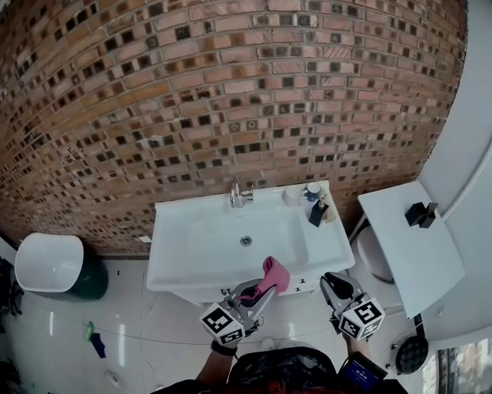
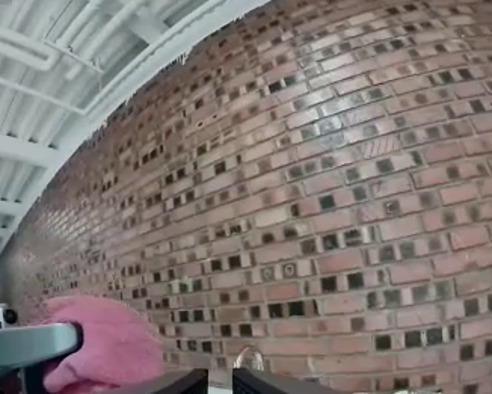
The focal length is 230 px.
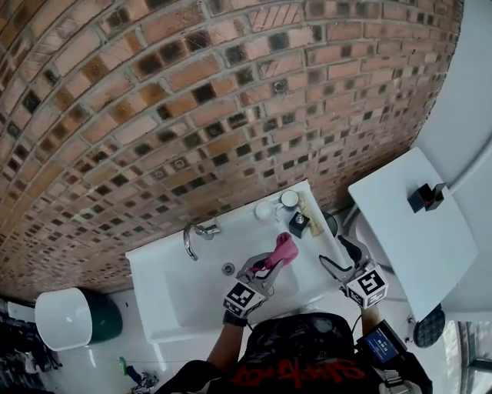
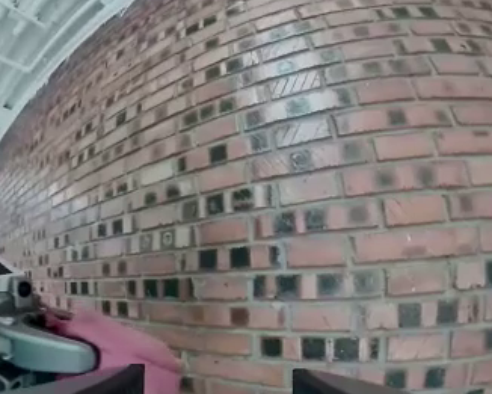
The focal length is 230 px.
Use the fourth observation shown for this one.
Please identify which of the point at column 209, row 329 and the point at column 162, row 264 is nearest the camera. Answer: The point at column 209, row 329
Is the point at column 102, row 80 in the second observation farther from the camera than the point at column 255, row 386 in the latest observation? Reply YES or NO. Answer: YES
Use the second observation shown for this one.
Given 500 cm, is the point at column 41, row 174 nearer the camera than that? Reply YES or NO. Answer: YES
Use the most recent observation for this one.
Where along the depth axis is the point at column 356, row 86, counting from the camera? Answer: 46 cm
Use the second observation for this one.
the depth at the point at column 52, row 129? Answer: 189 cm
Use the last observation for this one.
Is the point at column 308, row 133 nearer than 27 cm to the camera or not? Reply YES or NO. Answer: NO
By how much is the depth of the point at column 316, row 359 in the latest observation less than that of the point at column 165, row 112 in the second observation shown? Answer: 80 cm
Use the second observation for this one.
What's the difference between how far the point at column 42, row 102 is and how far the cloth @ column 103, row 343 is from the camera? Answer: 144 cm
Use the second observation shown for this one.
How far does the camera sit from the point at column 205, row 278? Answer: 80 cm
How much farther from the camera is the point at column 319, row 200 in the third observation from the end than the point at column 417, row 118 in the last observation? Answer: 29 cm
